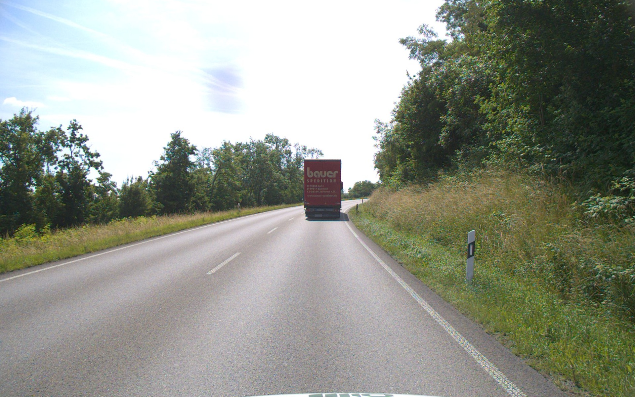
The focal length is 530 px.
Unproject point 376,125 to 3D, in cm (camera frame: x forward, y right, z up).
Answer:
(4625, 464, 576)

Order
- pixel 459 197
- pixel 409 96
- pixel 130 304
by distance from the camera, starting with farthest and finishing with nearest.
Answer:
pixel 409 96
pixel 459 197
pixel 130 304

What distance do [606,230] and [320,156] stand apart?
27191mm

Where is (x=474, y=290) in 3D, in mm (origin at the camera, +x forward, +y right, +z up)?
(8539, 2419, -1456)

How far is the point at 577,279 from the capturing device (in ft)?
26.8

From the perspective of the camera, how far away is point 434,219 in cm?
1837

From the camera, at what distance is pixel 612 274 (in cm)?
711

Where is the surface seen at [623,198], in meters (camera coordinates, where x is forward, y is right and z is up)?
(9.55, 5.38, -0.06)

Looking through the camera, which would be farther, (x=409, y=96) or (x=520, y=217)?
(x=409, y=96)

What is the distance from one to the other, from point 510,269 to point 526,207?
2725 mm

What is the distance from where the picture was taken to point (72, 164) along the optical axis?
46886mm

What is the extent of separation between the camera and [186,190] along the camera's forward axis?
7713cm

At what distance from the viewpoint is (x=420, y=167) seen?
1466 inches

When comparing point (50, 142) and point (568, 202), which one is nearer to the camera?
point (568, 202)

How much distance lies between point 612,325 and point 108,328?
5.68 m

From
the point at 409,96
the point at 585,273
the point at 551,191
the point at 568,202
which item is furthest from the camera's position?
the point at 409,96

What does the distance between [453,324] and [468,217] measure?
31.3 feet

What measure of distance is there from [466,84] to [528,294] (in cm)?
1949

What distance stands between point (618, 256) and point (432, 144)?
2357cm

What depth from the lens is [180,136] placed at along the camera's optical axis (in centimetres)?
7560

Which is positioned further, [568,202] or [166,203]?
[166,203]

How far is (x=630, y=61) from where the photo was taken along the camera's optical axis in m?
13.8

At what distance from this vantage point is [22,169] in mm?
37227
